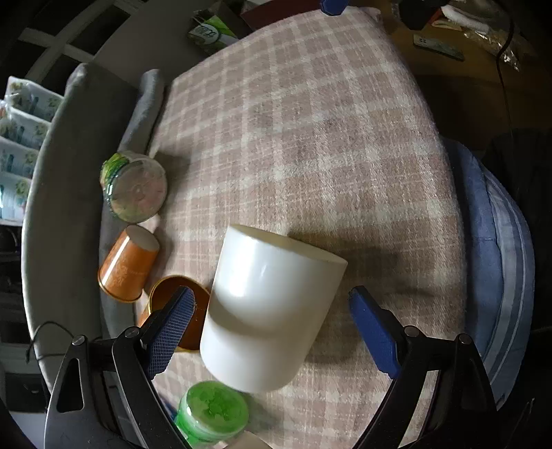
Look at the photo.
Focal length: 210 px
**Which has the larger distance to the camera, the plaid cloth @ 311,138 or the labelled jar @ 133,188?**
labelled jar

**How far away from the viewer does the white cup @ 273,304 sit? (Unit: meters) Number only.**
0.092

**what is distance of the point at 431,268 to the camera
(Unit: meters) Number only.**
0.113

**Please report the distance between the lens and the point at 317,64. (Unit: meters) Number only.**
0.170

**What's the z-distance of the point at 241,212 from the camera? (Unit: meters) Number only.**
0.190

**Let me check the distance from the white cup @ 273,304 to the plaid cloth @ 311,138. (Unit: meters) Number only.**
0.136

